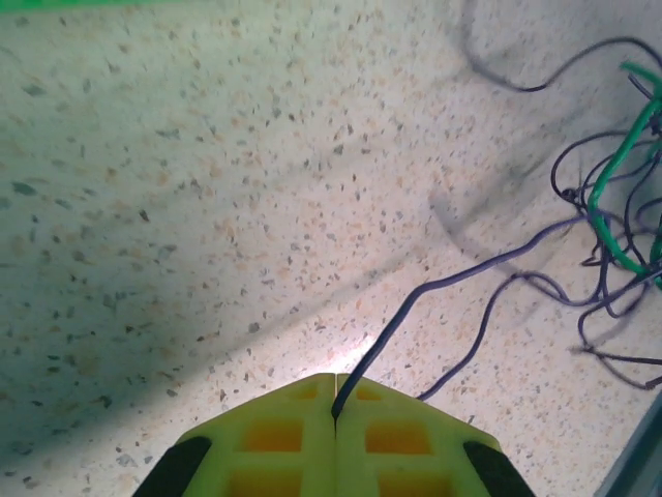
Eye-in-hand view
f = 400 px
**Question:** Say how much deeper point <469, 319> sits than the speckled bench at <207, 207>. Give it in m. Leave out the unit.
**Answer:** 0.052

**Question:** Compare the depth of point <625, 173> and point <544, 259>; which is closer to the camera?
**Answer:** point <544, 259>

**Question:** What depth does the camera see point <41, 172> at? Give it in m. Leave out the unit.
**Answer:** 0.105

